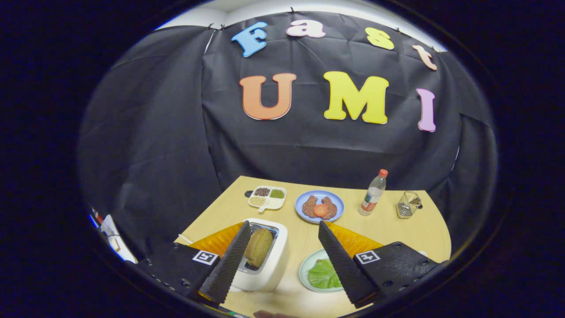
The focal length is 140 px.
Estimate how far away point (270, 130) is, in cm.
76.2
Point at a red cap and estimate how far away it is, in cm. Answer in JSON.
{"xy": [383, 174], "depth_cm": 40.7}
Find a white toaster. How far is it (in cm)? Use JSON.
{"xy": [267, 262], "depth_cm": 19.9}
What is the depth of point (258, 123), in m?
0.75
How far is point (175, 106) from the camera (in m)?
0.50
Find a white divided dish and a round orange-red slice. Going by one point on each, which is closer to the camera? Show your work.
White divided dish: pixel (267, 197), depth ≈ 60.6 cm
Round orange-red slice: pixel (320, 210), depth ≈ 51.4 cm
Compare the depths: 51.4 < 60.6
Answer: round orange-red slice
